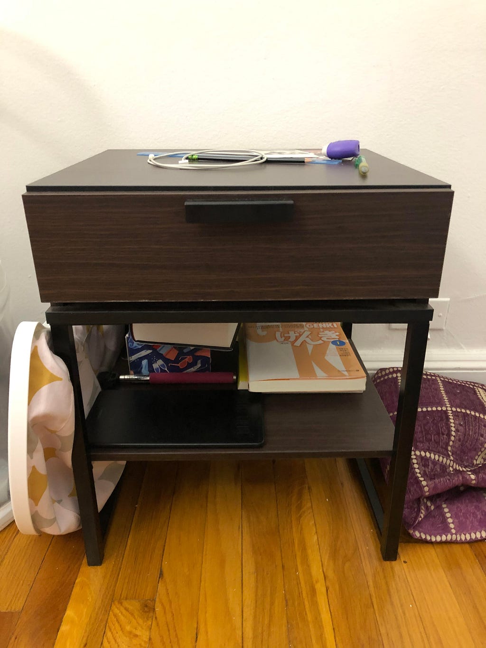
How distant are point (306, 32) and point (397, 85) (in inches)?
7.6

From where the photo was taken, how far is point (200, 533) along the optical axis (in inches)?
33.0

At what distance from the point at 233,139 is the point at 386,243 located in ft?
1.65

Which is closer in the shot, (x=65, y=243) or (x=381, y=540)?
(x=65, y=243)

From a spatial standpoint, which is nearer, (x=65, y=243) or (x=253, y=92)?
(x=65, y=243)

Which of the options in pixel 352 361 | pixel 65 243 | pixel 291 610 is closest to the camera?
pixel 65 243

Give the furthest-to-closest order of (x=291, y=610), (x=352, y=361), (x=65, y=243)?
(x=352, y=361)
(x=291, y=610)
(x=65, y=243)

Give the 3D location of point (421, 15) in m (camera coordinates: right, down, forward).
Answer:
(0.32, -0.55, 0.88)

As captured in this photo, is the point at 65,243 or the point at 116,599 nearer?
the point at 65,243

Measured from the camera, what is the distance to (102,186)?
0.55 m

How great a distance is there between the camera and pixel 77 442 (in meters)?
0.69

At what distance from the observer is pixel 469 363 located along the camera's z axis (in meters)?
1.15

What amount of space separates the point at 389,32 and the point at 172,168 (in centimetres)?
53

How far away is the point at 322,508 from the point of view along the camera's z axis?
89cm

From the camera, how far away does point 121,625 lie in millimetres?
691

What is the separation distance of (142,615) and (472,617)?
470 millimetres

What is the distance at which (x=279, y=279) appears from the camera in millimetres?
586

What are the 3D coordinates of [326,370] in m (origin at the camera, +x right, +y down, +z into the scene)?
(0.14, 0.08, 0.83)

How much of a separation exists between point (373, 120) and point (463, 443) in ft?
2.07

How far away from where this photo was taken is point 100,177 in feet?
1.95

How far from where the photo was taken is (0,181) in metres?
0.97

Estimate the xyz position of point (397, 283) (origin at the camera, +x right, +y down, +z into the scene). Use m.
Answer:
(0.18, -0.05, 0.59)

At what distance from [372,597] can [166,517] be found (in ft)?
1.18
